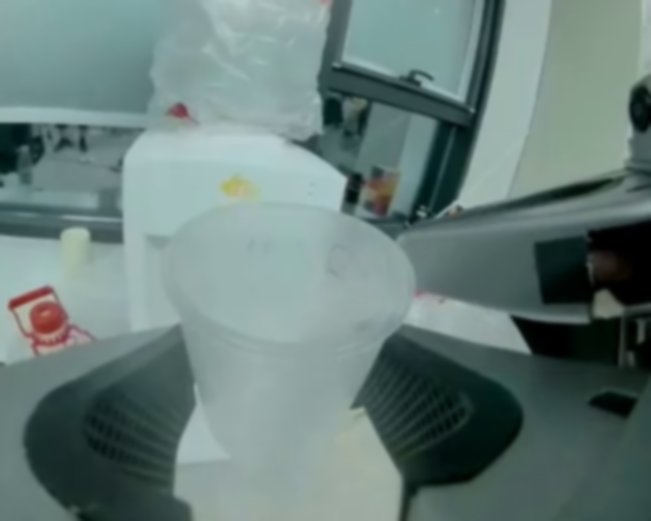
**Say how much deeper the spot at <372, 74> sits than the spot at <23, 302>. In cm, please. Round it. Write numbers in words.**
fifty-one centimetres

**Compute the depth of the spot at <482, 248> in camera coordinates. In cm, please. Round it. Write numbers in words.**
nine centimetres

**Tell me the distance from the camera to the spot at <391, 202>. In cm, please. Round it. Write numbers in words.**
one hundred seventy-six centimetres

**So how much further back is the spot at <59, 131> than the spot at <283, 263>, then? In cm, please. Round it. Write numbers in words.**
fifty-two centimetres

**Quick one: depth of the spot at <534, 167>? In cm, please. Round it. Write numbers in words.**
one hundred nine centimetres

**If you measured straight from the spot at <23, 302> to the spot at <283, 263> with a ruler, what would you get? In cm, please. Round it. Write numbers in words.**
sixty-four centimetres

